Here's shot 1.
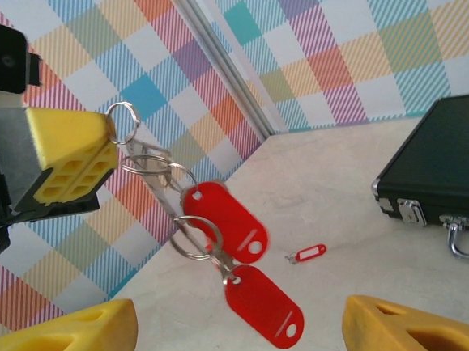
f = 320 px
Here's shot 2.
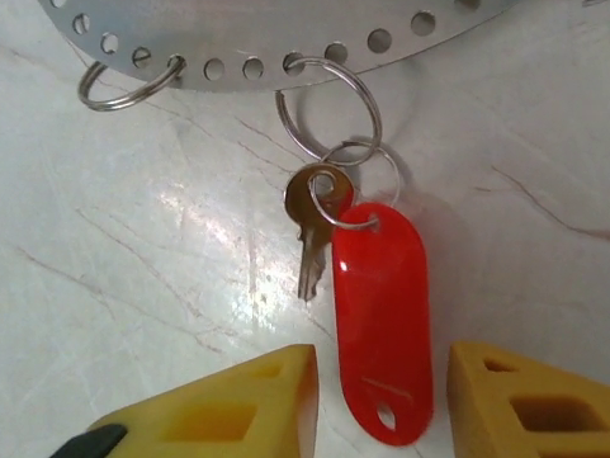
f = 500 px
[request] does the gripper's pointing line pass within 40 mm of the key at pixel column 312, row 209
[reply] yes
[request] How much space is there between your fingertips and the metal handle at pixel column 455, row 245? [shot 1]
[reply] Looks like 346 mm.
